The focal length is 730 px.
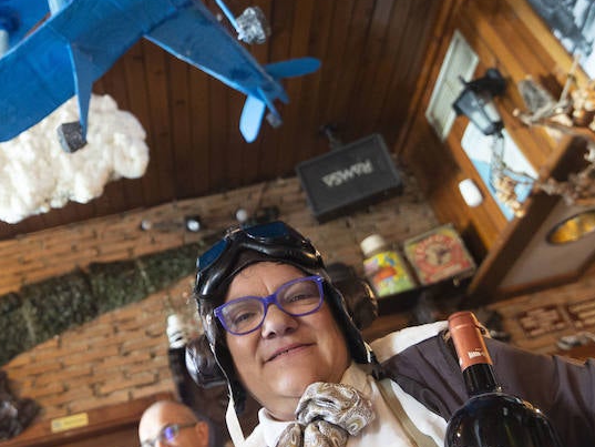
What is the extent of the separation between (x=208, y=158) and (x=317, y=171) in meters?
0.76

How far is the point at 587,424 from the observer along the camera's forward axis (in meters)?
1.10

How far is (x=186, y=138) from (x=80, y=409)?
189cm

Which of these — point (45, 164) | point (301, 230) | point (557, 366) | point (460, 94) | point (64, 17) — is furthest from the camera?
point (301, 230)

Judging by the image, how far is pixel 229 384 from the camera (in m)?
1.38

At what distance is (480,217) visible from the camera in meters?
4.79

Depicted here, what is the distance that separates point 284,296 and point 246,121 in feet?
5.49

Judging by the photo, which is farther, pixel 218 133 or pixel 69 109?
pixel 218 133

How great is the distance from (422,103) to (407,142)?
0.45 meters

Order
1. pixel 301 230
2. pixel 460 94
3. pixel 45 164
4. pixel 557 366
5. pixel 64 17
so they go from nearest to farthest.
pixel 557 366 → pixel 64 17 → pixel 45 164 → pixel 460 94 → pixel 301 230

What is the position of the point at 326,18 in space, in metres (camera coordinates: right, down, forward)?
(0.15, -1.19, 4.31)

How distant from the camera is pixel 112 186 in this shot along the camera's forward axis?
4999 mm

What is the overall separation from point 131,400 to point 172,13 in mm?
2865

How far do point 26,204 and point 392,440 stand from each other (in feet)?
8.71

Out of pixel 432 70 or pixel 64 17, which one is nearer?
pixel 64 17

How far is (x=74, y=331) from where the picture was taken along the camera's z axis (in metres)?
4.81

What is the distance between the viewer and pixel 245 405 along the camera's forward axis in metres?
1.41

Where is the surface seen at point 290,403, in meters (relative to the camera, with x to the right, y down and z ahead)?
(-0.02, 0.29, 1.24)

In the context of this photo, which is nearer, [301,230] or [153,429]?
[153,429]

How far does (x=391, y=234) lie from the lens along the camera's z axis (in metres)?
5.43

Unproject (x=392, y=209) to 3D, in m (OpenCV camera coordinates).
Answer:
(0.65, -0.11, 5.54)

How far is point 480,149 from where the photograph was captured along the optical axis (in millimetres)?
4622

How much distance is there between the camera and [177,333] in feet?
11.2
